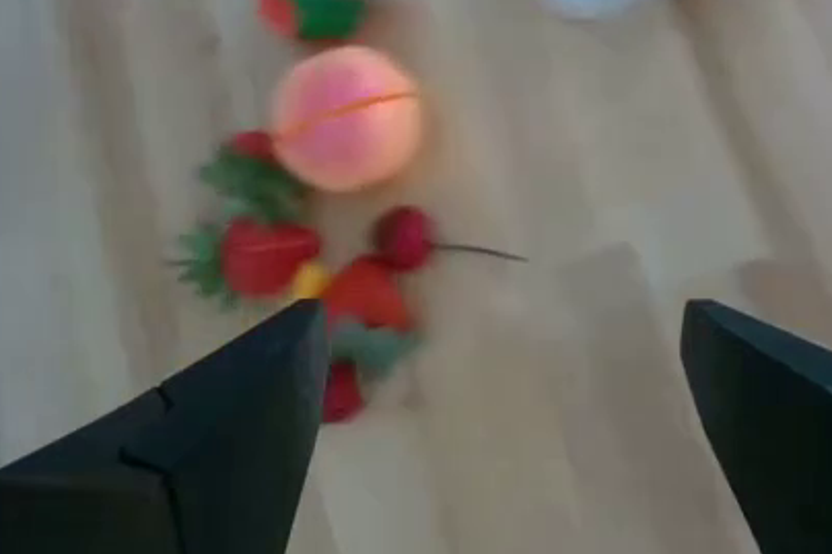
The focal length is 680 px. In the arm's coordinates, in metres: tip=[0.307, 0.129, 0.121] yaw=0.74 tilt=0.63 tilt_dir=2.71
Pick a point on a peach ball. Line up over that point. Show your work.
Peach ball: pixel (344, 118)
Going straight down, the gripper lands at: (595, 344)
Offset right in the picture ≈ -0.075 m
Offset up in the picture ≈ 0.074 m
Picture right, in the arm's axes = (cos(yaw), sin(yaw)) = (cos(0.74), sin(0.74)) = (0.738, 0.674)
Picture up, in the arm's axes = (-sin(yaw), cos(yaw)) = (-0.674, 0.738)
Move = offset right × picture right + offset up × picture up = -0.075 × (0.738, 0.674) + 0.074 × (-0.674, 0.738) = (-0.105, 0.004) m
New position = tip + move = (0.307, 0.129) + (-0.105, 0.004) = (0.202, 0.133) m
Distance to move = √((-0.105)² + 0.004²) = 0.105 m
Lined up before moving (within 0.02 m)? 0.105 ≥ 0.02, so no
